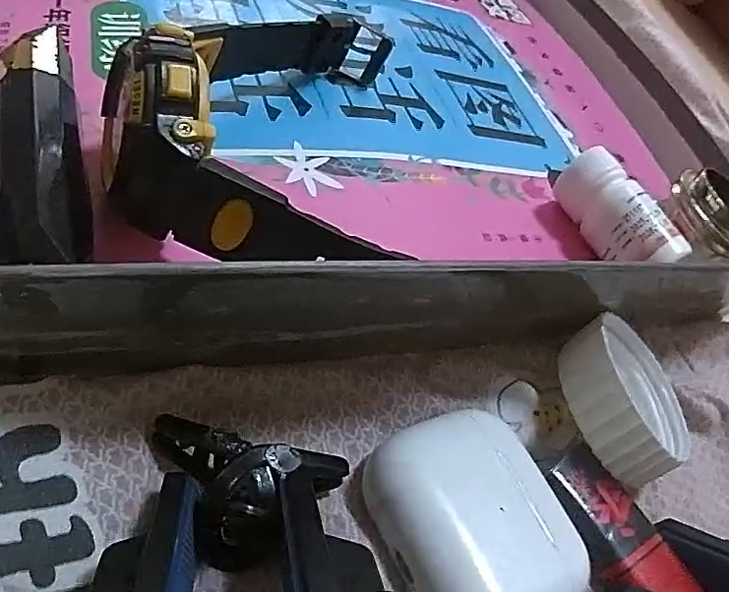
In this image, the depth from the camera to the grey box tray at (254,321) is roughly 11.9 centimetres.
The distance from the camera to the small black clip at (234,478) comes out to 11.4 centimetres.
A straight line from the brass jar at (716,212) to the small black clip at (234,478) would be 18.9 centimetres long.
